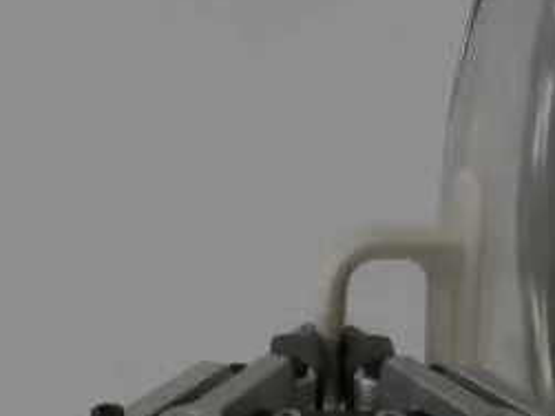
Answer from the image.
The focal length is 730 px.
Relative to the camera, point (253, 244) sits at a depth of 0.541 metres.
The straight-line distance between point (43, 27) and point (74, 248) is 0.165 metres.
The photo places point (200, 27) at a depth of 0.536 metres.
From where the picture was taken, point (365, 74) is about 0.539 metres away.
Point (118, 321) lies at roughly 0.542 metres from the camera.
Going straight from point (365, 74) to point (231, 76) covers 0.101 metres.
The vector from point (253, 244) to point (118, 321) has a length of 0.114 metres.
From where the picture was taken, point (231, 76) is about 0.538 metres away.
